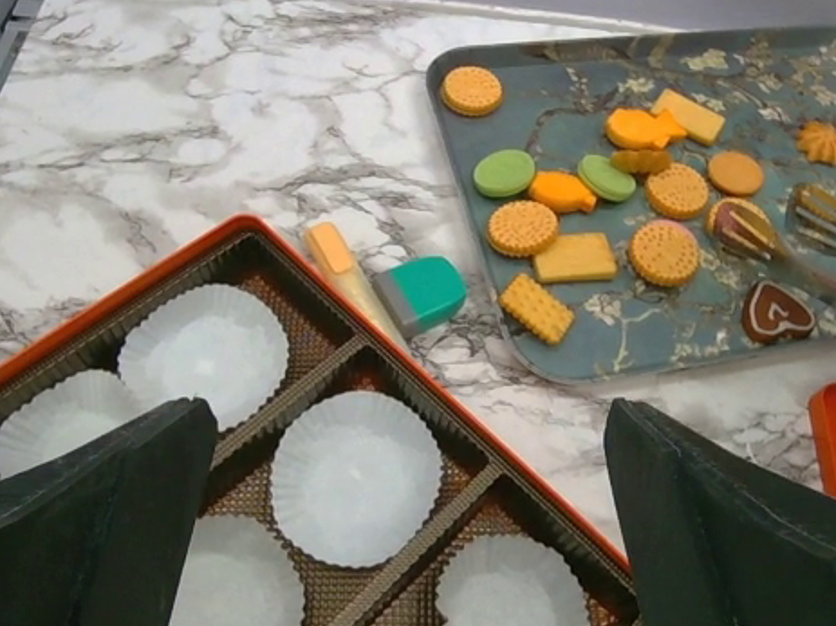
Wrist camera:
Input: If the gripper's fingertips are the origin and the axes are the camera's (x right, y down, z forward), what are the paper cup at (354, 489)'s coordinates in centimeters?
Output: [-4.1, 7.2, 25.0]
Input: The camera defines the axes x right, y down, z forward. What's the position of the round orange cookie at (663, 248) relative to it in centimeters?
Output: [15.4, -5.5, 48.6]
